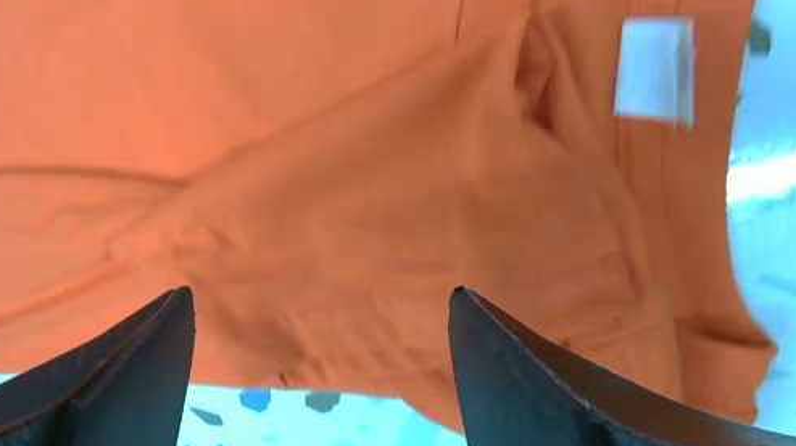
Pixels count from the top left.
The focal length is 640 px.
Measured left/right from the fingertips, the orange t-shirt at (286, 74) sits 0.5 inches to the left.
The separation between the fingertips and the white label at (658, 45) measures 4.7 inches.
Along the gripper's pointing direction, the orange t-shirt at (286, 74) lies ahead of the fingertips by 3.9 inches.
